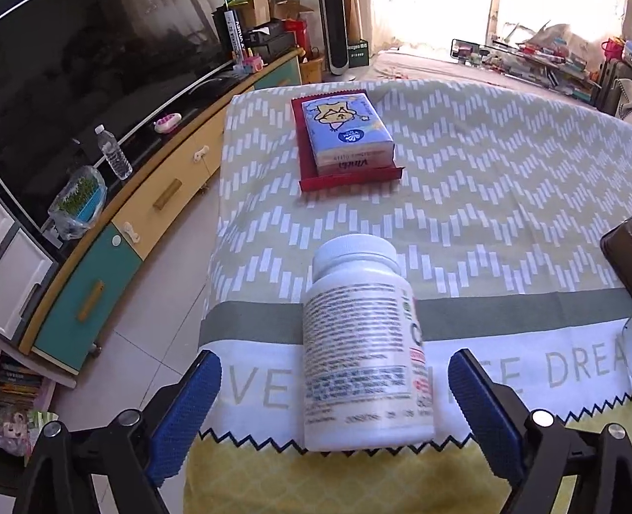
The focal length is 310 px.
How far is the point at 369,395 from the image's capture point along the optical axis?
0.09 metres

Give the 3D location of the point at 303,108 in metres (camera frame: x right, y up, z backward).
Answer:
(-0.011, 0.117, -0.220)

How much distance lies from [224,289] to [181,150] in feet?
3.82

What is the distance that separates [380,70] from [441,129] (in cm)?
190.3

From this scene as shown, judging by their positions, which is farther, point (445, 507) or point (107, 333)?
point (107, 333)

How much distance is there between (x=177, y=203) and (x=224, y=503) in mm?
1250

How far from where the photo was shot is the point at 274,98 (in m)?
0.26

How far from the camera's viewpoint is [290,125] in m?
0.24

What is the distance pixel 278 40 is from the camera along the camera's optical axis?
1.48 meters

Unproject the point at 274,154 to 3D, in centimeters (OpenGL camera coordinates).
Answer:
(-3.3, 8.0, -22.9)

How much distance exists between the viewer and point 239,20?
132.3 cm

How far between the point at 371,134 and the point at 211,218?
119.9 centimetres

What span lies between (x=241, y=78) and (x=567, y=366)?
1647 millimetres

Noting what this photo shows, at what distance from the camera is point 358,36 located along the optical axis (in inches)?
79.52

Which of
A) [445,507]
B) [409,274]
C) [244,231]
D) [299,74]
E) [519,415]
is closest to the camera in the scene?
[519,415]

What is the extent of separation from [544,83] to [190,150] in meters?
2.39

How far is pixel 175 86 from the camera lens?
4.113 ft

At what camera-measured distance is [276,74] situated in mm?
1519

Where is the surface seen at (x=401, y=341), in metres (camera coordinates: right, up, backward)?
(0.031, -0.030, -0.104)

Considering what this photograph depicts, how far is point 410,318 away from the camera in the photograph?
0.11 metres

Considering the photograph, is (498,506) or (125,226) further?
(125,226)

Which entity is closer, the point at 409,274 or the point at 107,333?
the point at 409,274

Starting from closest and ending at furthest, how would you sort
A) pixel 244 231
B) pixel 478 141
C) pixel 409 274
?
1. pixel 409 274
2. pixel 244 231
3. pixel 478 141
